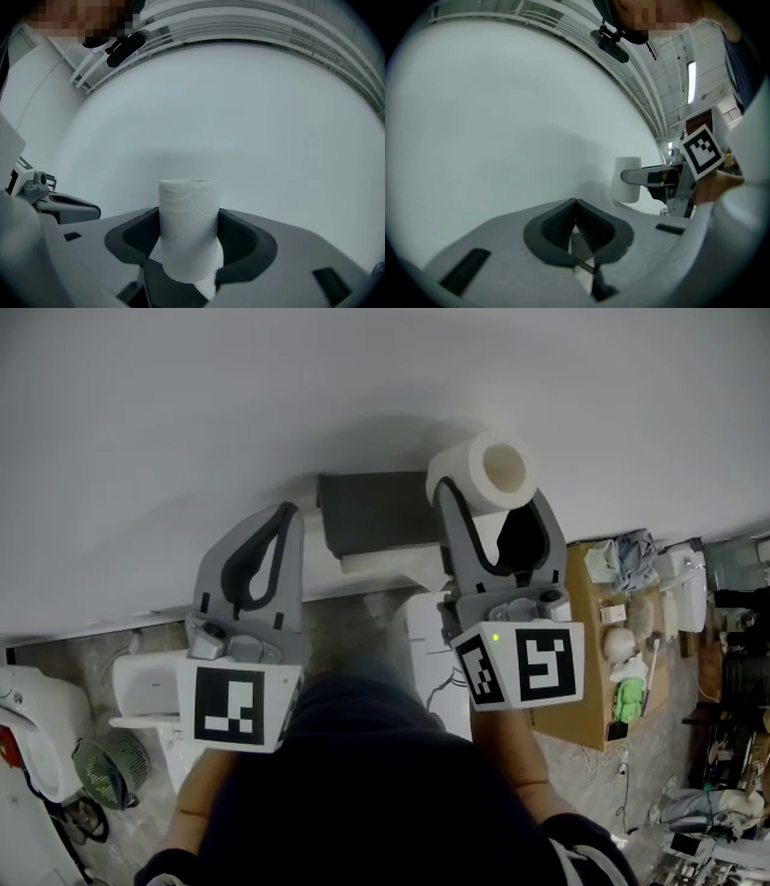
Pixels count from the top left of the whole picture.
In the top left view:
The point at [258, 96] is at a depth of 28.1 centimetres.
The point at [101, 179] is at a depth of 28.8 centimetres.
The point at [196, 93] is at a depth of 34.7 centimetres.
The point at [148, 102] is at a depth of 40.3 centimetres.
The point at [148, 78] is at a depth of 54.5 centimetres.
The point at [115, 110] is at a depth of 48.3 centimetres.
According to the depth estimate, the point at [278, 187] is 16.9 centimetres from the camera.
